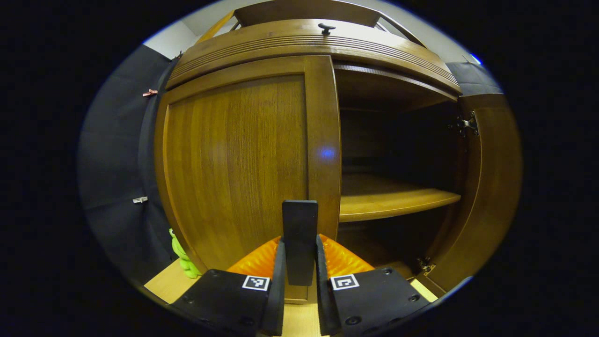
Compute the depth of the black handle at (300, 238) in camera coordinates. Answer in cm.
12 cm.
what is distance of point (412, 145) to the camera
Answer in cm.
33 cm.
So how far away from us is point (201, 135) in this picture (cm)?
16 cm.
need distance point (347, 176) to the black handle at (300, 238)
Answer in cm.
33 cm.
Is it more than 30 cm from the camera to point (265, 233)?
No.
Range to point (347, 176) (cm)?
42 cm.
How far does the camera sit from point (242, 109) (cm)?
15 cm.
